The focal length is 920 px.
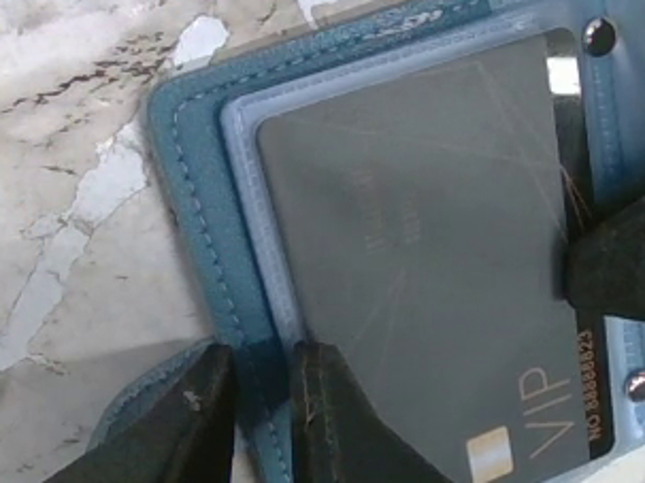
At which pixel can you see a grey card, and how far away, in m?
(422, 239), 0.156 m

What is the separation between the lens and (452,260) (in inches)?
6.28

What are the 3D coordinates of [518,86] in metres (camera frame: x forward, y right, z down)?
(0.155, 0.033, -0.026)

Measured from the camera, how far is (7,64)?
127mm

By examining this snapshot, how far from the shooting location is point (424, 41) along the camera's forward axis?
0.484 feet

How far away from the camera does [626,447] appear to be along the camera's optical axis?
0.617 feet

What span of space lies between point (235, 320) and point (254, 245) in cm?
1.3

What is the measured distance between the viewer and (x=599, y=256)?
15.6cm

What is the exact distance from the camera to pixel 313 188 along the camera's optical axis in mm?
147

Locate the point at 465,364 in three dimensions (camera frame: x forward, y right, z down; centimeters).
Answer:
(16.7, 2.6, 2.2)

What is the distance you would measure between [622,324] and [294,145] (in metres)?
0.078

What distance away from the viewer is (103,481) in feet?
0.285

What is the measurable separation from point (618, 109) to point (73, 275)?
0.097 m

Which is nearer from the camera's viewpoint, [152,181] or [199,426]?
[199,426]

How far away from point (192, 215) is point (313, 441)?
52mm

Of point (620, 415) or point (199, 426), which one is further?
point (620, 415)

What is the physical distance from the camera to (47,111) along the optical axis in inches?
5.15

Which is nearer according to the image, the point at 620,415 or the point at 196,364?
the point at 196,364
